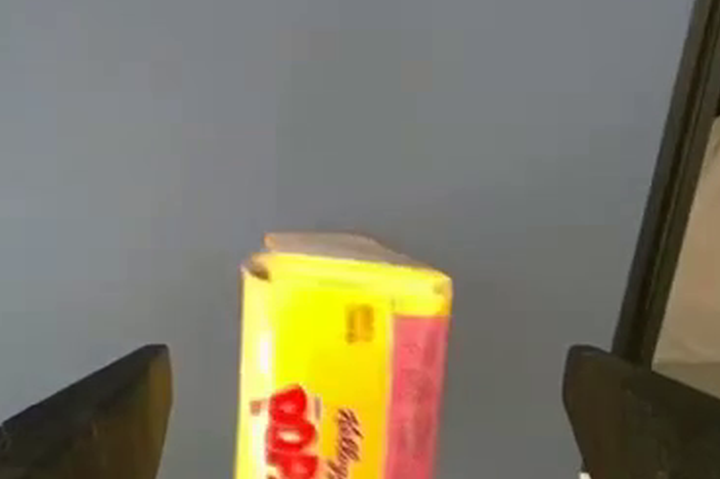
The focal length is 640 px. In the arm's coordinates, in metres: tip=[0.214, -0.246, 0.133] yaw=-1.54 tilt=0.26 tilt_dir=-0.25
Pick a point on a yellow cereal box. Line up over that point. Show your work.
Yellow cereal box: at (343, 304)
Going straight down, the gripper lands at: (355, 347)
Offset right in the image: about -0.003 m
Offset up in the image: about 0.009 m
Image right, in the arm's axes = (cos(yaw), sin(yaw)) = (cos(-1.54), sin(-1.54)) = (0.031, -1.000)
Image up, in the arm's axes = (-sin(yaw), cos(yaw)) = (1.000, 0.031)
Move = offset right * image right + offset up * image up = -0.003 * (0.031, -1.000) + 0.009 * (1.000, 0.031) = (0.009, 0.003) m
New position = tip + move = (0.214, -0.246) + (0.009, 0.003) = (0.223, -0.243) m
Length of the move = sqrt(0.009^2 + 0.003^2) = 0.009 m
Lined up before the move (within 0.02 m)? 0.009 < 0.02, so yes
